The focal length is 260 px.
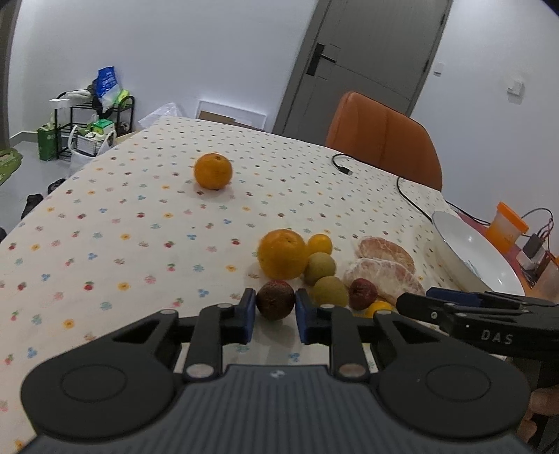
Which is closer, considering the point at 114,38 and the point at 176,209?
the point at 176,209

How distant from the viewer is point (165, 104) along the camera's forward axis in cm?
147.1

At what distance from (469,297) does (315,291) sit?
0.15 metres

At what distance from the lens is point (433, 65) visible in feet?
4.22

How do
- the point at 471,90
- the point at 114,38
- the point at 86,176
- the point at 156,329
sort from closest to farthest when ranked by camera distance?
the point at 156,329 < the point at 86,176 < the point at 471,90 < the point at 114,38

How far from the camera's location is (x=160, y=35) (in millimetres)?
1178

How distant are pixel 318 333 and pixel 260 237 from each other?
0.14 m

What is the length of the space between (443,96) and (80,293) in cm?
181.9

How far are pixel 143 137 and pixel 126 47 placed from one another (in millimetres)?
1609

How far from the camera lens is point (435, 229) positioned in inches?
11.75

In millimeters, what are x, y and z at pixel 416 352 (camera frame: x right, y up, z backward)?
(40, -35, -62)

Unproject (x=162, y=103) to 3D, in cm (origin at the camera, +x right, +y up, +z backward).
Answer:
(-77.0, 87.3, -146.4)

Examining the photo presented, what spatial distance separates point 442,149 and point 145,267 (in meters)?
1.58

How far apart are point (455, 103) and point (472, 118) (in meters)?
0.20

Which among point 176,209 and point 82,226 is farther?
point 176,209

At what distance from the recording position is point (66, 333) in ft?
0.34

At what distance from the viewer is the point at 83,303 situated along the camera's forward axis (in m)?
0.12

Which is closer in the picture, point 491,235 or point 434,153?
point 491,235

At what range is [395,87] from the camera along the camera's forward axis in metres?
1.45

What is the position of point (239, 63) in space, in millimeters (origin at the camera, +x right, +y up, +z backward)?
(-240, 1061, -1364)

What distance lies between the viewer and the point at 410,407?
4.2 cm

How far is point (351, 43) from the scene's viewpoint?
1282mm

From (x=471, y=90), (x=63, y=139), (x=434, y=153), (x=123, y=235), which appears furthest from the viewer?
(x=63, y=139)
